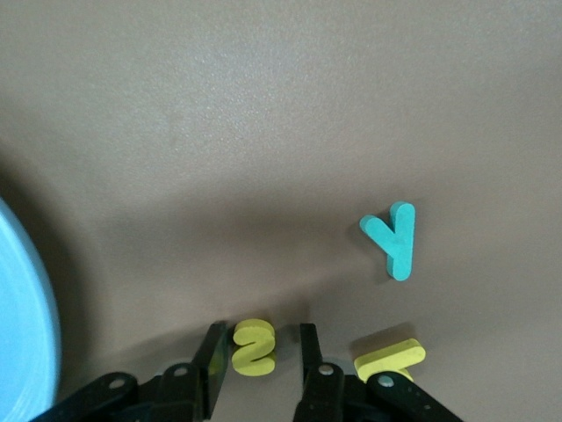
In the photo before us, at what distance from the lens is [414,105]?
0.15 meters

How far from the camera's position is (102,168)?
5.60 inches

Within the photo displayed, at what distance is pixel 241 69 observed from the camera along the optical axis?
14.0cm

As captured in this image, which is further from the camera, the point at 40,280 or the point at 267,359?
the point at 267,359

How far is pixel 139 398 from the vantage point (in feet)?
0.36

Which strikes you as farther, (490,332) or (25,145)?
(490,332)

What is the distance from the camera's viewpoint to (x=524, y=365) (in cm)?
17.0

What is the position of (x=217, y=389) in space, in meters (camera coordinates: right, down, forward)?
(-0.028, 0.073, 0.142)

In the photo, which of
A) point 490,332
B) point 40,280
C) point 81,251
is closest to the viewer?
point 40,280

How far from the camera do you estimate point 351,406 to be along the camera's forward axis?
0.10m

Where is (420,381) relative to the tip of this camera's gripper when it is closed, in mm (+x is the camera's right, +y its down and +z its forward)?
(78, 21, 4)

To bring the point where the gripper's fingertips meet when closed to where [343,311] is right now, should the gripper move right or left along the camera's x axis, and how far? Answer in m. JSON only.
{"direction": "right", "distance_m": 0.038}

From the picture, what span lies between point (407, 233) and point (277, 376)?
91mm

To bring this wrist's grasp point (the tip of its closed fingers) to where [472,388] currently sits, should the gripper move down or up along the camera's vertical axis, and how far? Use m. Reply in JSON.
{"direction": "down", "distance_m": 0.025}

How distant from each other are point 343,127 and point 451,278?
0.287 feet

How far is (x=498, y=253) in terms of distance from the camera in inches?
6.31

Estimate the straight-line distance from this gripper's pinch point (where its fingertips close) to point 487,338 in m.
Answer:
0.11

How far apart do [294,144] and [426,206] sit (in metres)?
0.07

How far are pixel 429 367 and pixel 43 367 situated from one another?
17.0 cm

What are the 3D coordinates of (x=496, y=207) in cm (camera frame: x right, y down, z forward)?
(9.9, -0.4, 15.7)

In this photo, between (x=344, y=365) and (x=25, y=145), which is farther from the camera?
(x=344, y=365)

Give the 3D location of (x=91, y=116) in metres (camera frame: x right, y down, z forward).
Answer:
(-0.079, -0.041, 0.139)

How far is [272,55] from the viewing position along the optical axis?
0.460ft

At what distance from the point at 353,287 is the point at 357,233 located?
26mm

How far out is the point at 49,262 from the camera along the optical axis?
0.477 feet

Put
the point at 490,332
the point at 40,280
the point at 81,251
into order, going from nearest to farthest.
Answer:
the point at 40,280 → the point at 81,251 → the point at 490,332
